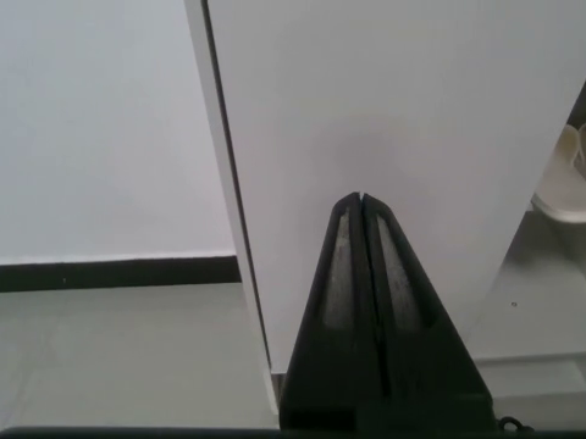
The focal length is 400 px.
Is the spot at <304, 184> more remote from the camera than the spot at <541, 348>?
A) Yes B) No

B) No

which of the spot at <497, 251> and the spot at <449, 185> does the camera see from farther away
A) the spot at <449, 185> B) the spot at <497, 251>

B) the spot at <497, 251>

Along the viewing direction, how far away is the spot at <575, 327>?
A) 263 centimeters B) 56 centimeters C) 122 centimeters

B) 56 centimeters

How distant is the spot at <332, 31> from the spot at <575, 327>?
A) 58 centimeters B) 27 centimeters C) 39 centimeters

A) 58 centimeters

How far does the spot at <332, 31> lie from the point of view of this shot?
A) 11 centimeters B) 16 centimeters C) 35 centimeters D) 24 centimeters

D) 24 centimeters

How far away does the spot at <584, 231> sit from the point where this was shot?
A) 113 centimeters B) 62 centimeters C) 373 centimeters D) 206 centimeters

B) 62 centimeters

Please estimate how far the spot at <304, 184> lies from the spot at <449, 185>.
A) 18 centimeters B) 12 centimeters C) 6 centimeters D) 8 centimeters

B) 12 centimeters

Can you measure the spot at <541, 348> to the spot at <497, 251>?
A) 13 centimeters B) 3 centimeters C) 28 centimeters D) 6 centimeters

C) 28 centimeters

